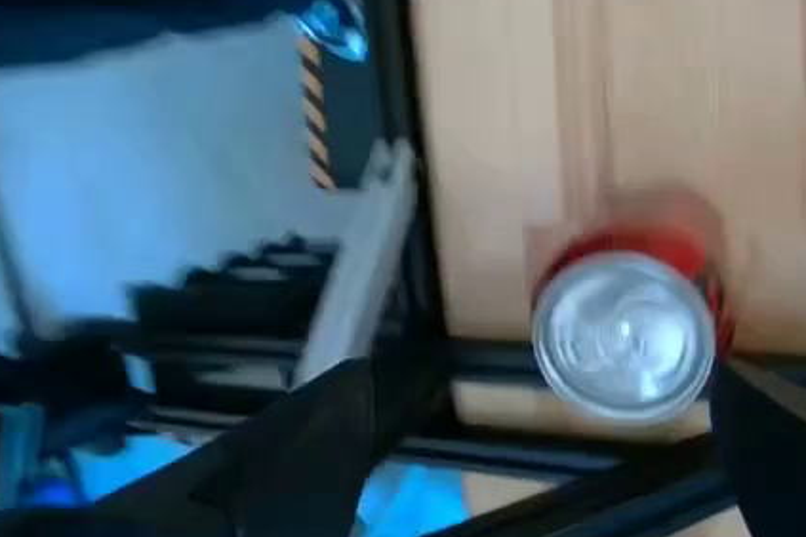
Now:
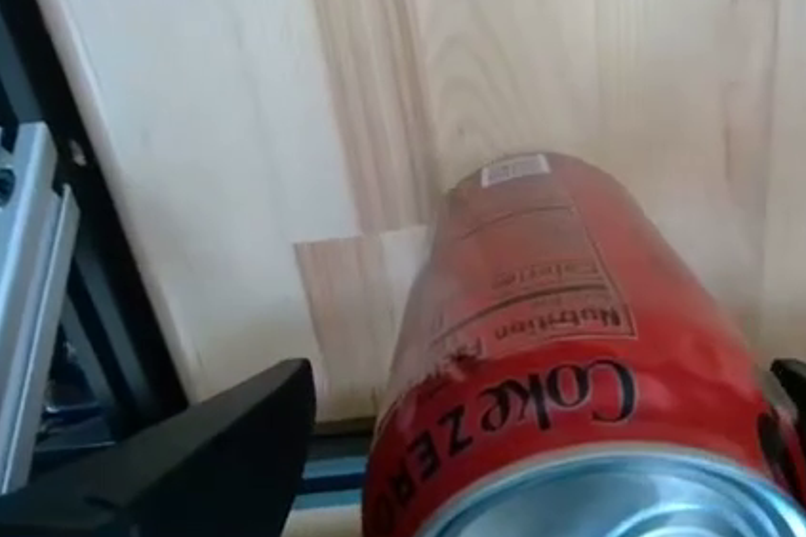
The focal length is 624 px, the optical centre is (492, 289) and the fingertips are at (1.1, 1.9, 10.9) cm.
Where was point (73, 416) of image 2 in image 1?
[386, 316]
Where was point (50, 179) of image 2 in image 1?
[408, 175]
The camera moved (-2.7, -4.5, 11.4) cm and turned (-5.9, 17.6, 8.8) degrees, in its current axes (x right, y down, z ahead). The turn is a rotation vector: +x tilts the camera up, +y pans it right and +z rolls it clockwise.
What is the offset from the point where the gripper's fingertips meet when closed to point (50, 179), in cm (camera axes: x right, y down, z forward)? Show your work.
Same point in image 1: (408, 175)
Lens distortion: small
With the camera's turn undone = (408, 175) rotated by (5.9, -17.6, -8.8) degrees = (168, 124)
Shift in x = 168 - 50 = 118 px
Pixels from centre = 168 - 492 = -324 px
Depth = (focal length * move right - pixels from centre * move ahead) / shift = (624 * (-2.7) - (-324) * 11.4) / 118 = (-1684.8 - (-3693.6)) / 118 = 2008.8 / 118 = 17.0 cm
Right of the camera ≈ -12.2 cm
Down from the camera ≈ -3.0 cm
From the fingertips = (right, down, depth) - fingertips = (-12.2, -3.0, 17.0) - (1.1, 1.9, 10.9) = (-13.3, -4.9, 6.1) cm
If I closed now, would that point be between the fingertips? no
